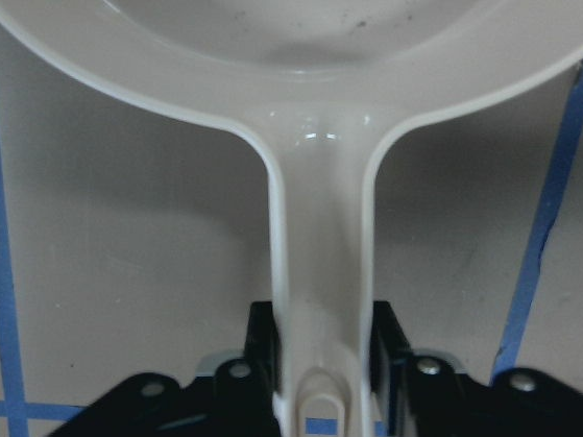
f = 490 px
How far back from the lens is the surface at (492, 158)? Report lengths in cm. 20.6 centimetres
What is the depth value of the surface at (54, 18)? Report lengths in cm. 14.6 centimetres
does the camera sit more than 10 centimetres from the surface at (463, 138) yes
